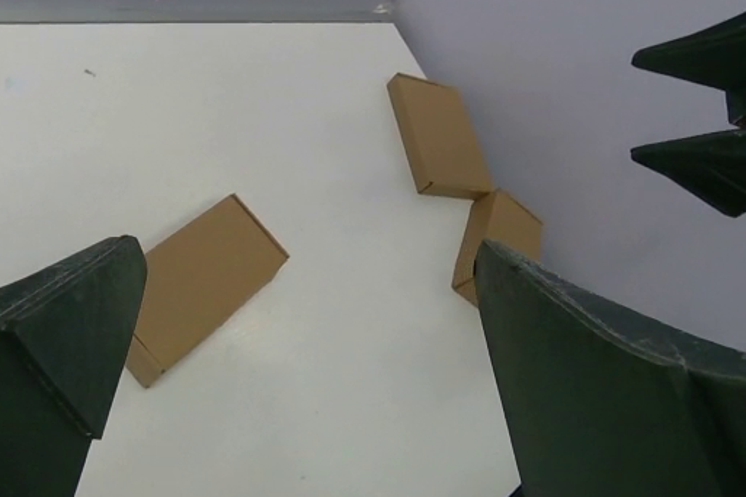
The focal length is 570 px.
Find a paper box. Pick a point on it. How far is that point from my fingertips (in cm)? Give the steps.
Where the fingertips would meet: at (307, 246), depth ≈ 15.0 cm
Paper box: at (202, 284), depth ≈ 53.0 cm
Forward = object depth - fingertip depth = 53.0 - 15.0 = 38.0 cm
Right of the fingertips ≈ -10.9 cm
Down from the fingertips ≈ 7.7 cm
Straight-line distance = sqrt(forward^2 + right^2 + down^2) = sqrt(38.0^2 + (-10.9)^2 + 7.7^2) = 40.3 cm
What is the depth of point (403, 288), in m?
0.73
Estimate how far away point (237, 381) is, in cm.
55.5
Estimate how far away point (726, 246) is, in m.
0.73
